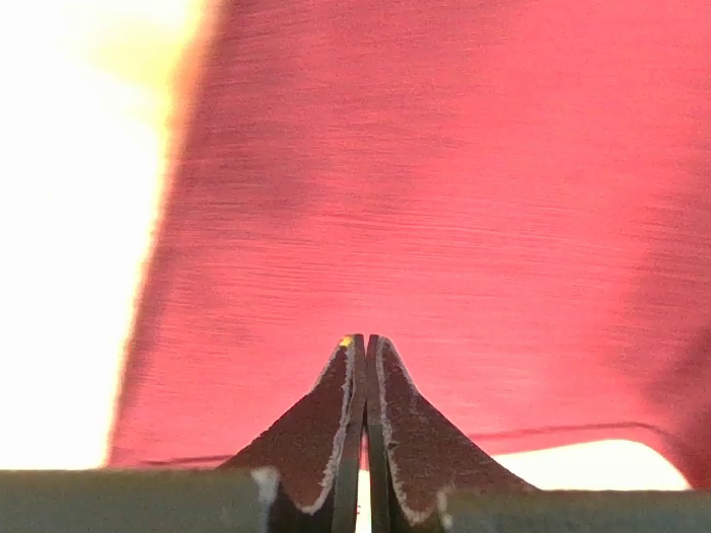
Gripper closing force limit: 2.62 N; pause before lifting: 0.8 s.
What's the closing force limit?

2.62 N

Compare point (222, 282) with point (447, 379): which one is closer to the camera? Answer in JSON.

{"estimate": "point (222, 282)"}

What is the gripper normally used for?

It is used for grasping and holding objects.

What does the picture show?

A dark two-fingered gripper points at a red, fabric-like surface, with overexposed white areas at the left and bottom.

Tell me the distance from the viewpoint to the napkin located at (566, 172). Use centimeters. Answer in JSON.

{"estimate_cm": 18.9}

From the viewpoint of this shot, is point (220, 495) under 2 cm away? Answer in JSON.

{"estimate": false}

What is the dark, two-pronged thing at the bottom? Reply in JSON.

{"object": "gripper"}

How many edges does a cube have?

12 edges

